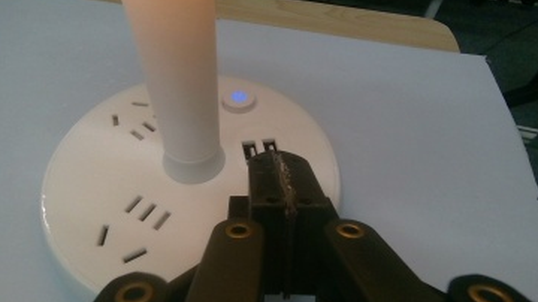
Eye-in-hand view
As for the lamp seen at (147, 169) and the small blue-lit button seen at (238, 99), the farther away is the small blue-lit button.
The physical width of the small blue-lit button seen at (238, 99) comes out to 1.5cm.
